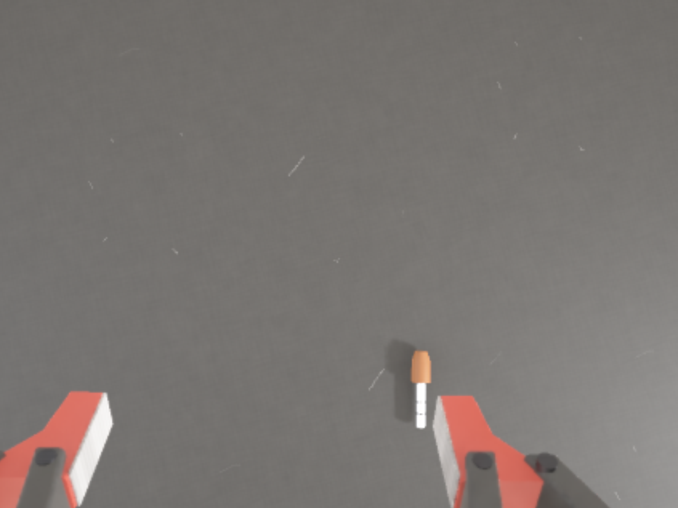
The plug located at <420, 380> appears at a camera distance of 39 centimetres.
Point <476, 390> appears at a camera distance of 41 centimetres.
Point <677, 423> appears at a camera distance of 42 centimetres.
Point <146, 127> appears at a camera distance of 41 centimetres.
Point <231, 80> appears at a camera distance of 41 centimetres.
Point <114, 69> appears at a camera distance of 41 centimetres.
